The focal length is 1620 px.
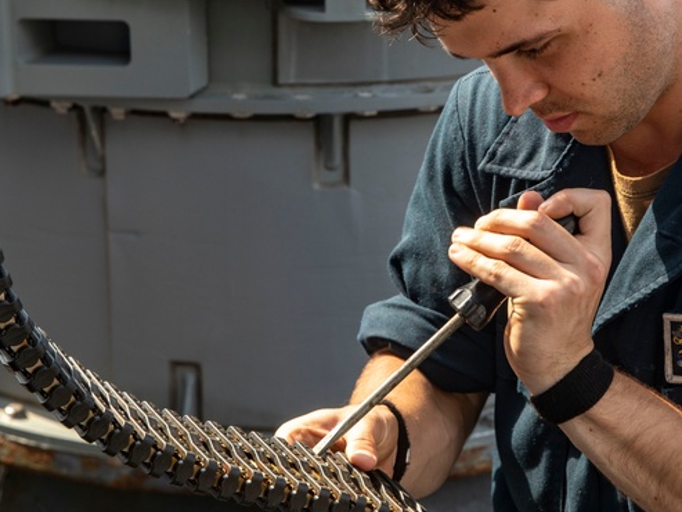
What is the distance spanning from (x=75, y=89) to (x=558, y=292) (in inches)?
61.6

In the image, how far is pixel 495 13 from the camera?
1704 mm

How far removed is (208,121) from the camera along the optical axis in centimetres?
302

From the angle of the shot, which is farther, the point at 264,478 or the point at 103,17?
the point at 103,17

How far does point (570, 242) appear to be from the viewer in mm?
1603

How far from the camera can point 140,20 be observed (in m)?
2.90

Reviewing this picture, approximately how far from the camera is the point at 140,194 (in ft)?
10.1

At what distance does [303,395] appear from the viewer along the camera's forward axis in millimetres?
3192

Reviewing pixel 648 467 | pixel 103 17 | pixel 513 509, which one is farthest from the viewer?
pixel 103 17

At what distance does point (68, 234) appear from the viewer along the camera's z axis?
3162 millimetres

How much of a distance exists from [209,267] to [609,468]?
155 centimetres

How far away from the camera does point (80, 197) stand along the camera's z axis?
10.3 ft

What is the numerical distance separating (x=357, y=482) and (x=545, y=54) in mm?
520

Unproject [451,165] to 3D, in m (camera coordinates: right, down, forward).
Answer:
(0.14, -0.12, 2.09)

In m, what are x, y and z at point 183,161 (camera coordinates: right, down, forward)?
(-0.29, -0.18, 3.05)

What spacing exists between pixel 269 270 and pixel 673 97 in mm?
1365

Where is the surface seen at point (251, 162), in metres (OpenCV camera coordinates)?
(-0.17, -0.17, 3.04)

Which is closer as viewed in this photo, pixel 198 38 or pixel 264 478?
pixel 264 478

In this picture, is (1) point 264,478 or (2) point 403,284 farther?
(2) point 403,284

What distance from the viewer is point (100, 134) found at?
3067 millimetres

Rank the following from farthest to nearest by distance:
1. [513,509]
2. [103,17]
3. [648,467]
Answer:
[103,17]
[513,509]
[648,467]

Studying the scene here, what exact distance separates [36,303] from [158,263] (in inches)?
11.5

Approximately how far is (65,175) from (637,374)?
156 cm
